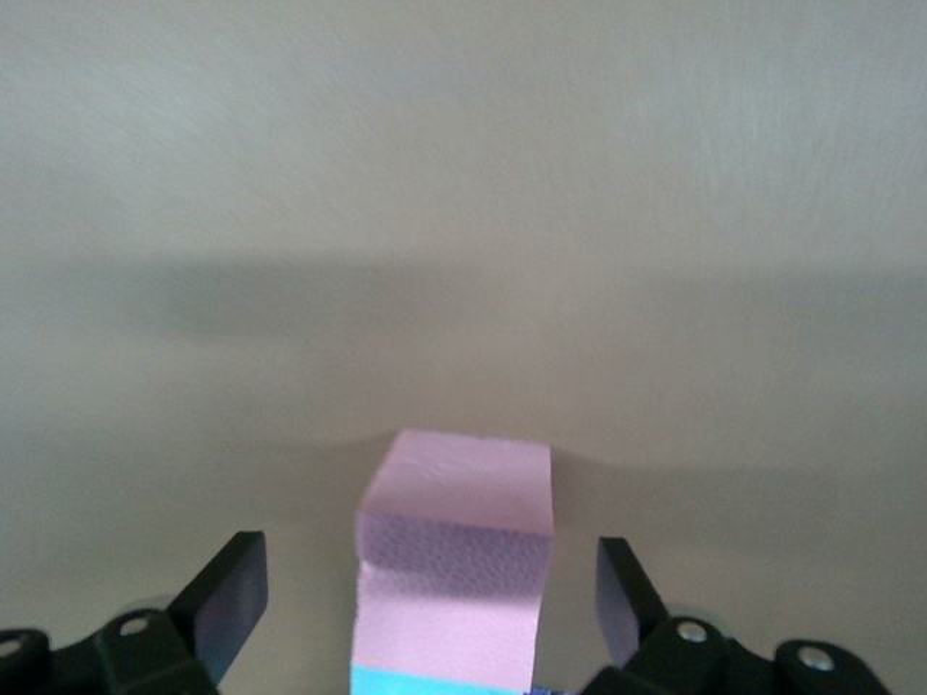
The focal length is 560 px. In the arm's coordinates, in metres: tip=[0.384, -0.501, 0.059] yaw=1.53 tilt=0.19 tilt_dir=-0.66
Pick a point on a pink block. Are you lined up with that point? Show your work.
Pink block: pixel (455, 558)
Spot straight below the gripper: (436, 553)
Offset right in the picture ≈ 0.005 m
Offset up in the picture ≈ -0.001 m
Picture right, in the arm's axes = (cos(yaw), sin(yaw)) = (cos(1.53), sin(1.53)) = (0.041, 0.999)
Picture up, in the arm's axes = (-sin(yaw), cos(yaw)) = (-0.999, 0.041)
Move = offset right * picture right + offset up * picture up = 0.005 * (0.041, 0.999) + (-0.001) * (-0.999, 0.041) = (0.001, 0.005) m
New position = tip + move = (0.384, -0.501) + (0.001, 0.005) = (0.385, -0.496) m
Length of the move = sqrt(0.001^2 + 0.005^2) = 0.005 m
Lined up (within 0.02 m)? 0.005 < 0.02, so yes
